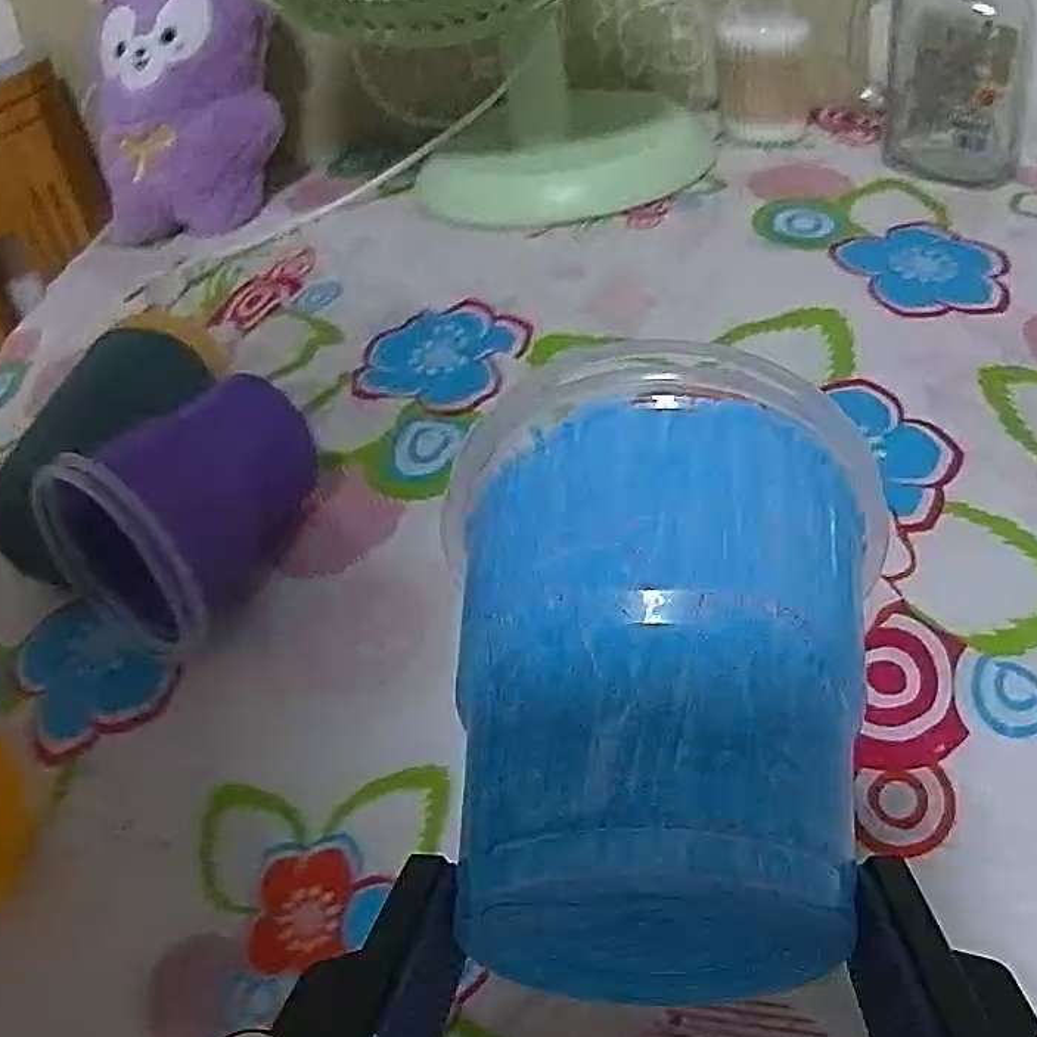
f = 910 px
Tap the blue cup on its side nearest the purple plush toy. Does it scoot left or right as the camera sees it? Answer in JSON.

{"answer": "right"}

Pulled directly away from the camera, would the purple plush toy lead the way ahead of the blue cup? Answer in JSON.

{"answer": "yes"}

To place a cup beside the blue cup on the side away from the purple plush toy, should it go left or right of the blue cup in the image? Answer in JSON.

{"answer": "right"}

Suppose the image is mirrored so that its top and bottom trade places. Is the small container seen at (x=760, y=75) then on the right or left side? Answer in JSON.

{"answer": "right"}

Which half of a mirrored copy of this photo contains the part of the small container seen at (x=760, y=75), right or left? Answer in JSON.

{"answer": "left"}

